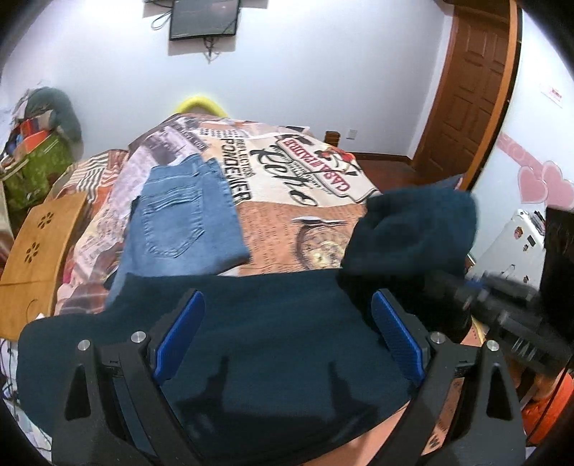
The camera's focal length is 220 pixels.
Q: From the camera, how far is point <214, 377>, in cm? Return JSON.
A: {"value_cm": 16.5}
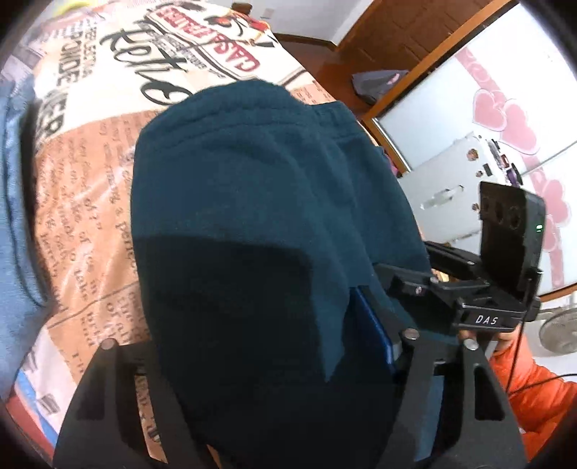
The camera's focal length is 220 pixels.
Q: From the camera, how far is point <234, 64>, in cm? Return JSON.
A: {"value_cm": 22.4}
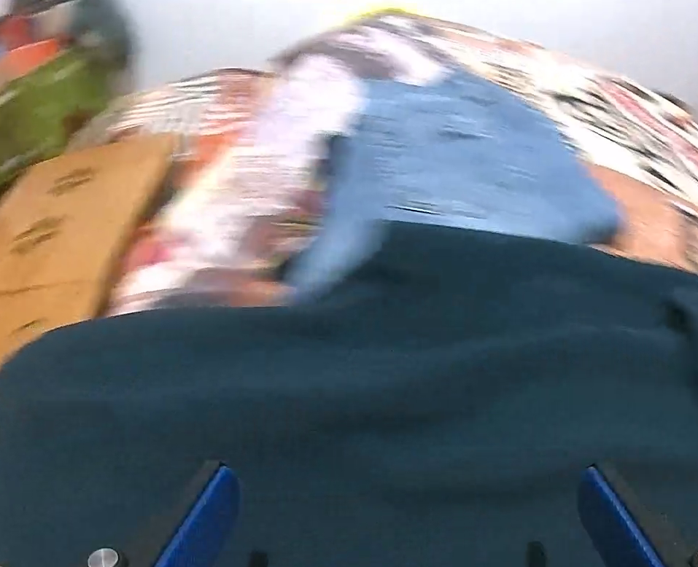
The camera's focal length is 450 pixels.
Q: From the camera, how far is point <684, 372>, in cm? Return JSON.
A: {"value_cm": 17.0}
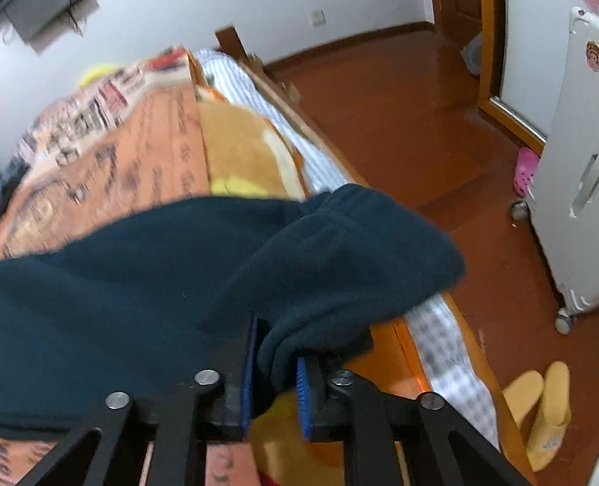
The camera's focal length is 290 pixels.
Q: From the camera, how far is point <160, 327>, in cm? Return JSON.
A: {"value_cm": 14.4}
